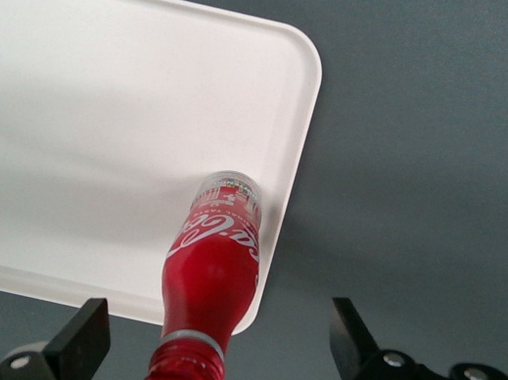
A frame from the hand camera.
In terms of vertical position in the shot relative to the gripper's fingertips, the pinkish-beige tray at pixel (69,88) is further up.
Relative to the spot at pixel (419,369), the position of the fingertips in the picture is higher.
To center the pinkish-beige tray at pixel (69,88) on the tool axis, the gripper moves 120 millimeters left and 102 millimeters up.
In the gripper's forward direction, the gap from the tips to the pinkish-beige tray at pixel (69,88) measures 143 millimeters.
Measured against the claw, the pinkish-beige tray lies left.
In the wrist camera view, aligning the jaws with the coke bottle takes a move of 2 millimeters left and 8 millimeters up.
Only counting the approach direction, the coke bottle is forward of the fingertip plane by 26 millimeters.
